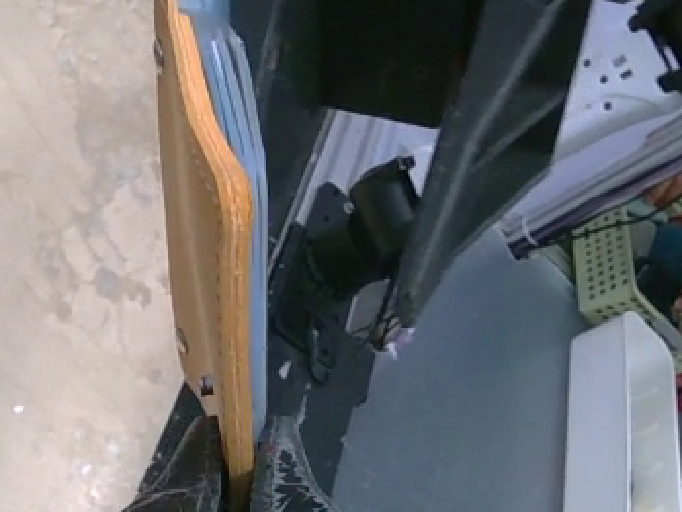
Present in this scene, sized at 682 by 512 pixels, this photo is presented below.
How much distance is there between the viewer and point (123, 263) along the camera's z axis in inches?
23.59

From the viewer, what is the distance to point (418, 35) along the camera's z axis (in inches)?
8.76

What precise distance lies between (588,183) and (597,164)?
0.024m

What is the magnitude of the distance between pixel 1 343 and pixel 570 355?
0.718m

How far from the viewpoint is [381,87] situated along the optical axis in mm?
237

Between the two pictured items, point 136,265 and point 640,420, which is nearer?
point 136,265

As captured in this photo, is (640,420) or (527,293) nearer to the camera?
(640,420)

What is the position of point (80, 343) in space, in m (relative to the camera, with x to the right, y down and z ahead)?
(-0.181, 0.060, 0.542)

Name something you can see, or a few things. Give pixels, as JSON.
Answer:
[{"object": "card holder", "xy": [195, 193]}]

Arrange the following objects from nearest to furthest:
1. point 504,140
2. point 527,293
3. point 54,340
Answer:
point 504,140, point 54,340, point 527,293

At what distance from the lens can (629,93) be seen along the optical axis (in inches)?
21.26

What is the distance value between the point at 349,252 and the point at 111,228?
0.207 metres

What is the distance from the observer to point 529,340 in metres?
0.957

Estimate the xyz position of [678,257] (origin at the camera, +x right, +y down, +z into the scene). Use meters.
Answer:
(0.475, 0.003, 1.150)

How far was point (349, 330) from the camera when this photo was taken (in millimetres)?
735

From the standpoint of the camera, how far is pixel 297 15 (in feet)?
0.671

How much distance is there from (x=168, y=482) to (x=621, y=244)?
103.0 centimetres

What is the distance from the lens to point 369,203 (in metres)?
0.659
